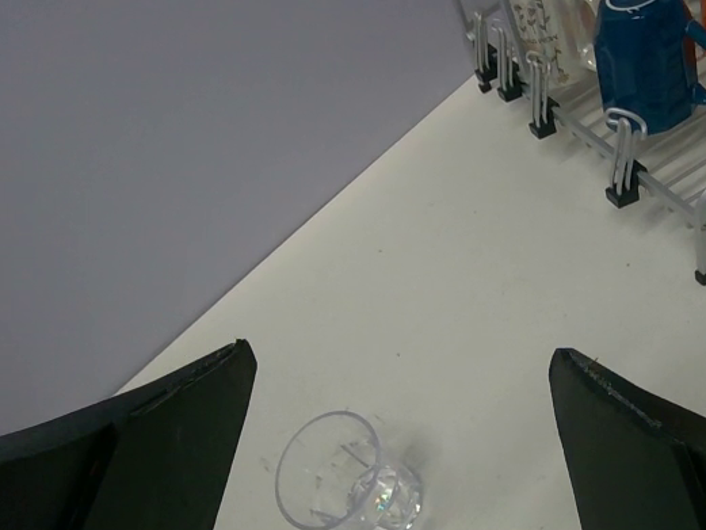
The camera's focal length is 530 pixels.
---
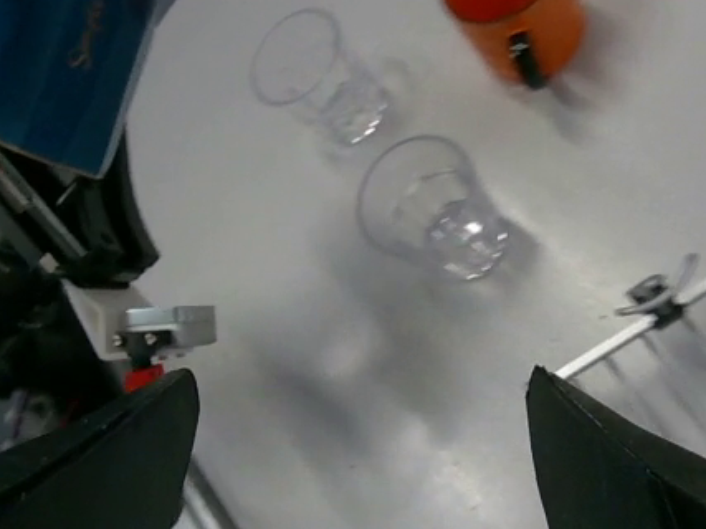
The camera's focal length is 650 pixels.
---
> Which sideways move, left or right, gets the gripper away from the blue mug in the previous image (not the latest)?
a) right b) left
b)
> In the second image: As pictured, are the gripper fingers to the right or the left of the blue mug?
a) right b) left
a)
